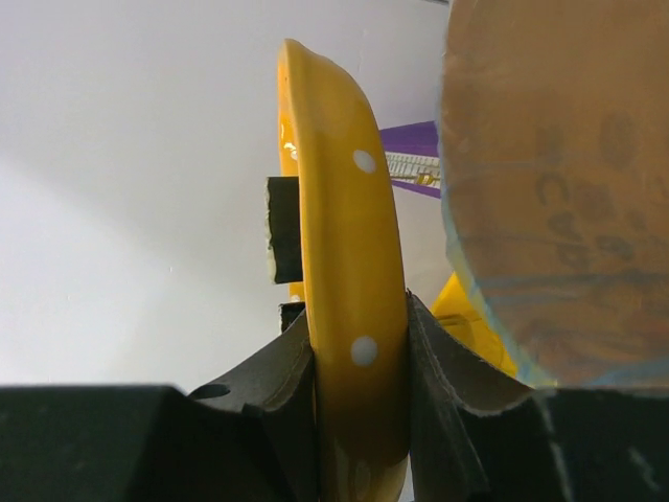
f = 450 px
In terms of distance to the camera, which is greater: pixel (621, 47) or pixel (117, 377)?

Pixel (117, 377)

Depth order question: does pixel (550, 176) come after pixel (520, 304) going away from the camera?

Yes

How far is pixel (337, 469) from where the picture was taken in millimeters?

102mm

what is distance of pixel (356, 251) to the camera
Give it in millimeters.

108mm

